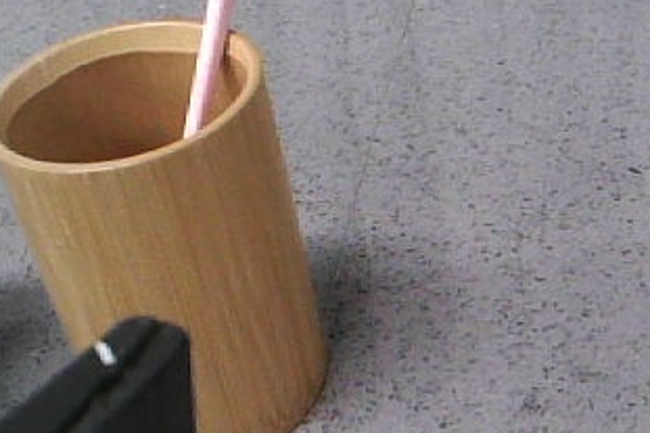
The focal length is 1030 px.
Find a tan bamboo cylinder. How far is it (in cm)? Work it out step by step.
Pixel: (149, 220)
Edges: (50, 295), (290, 192)
Size in pixels = sqrt((290 - 50)**2 + (295 - 192)**2) = 261 px
Actual size ~ 7.7 cm
Depth = focal length * actual size / size in pixels = 1030 * 7.7 / 261 = 30.4 cm
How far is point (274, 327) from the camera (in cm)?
33.1
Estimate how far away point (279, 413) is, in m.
0.348
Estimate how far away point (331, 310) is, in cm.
40.4
